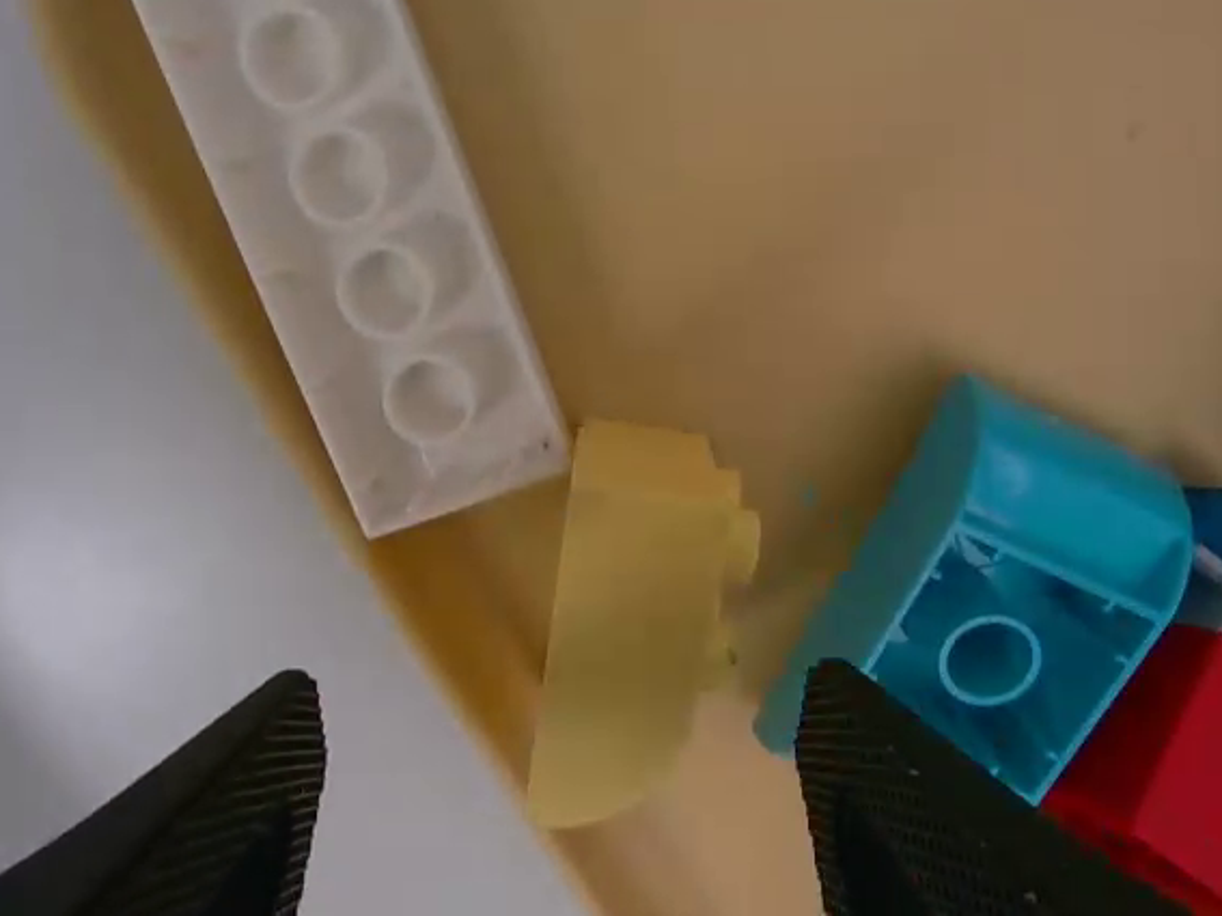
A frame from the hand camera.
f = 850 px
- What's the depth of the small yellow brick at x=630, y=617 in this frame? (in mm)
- 107 mm
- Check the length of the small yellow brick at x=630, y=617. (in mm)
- 54 mm
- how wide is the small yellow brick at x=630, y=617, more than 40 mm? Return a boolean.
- False
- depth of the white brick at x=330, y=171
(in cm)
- 11.5 cm
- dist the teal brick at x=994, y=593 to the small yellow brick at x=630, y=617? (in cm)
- 4.9 cm
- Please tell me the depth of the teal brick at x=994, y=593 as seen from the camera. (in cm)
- 11.2 cm
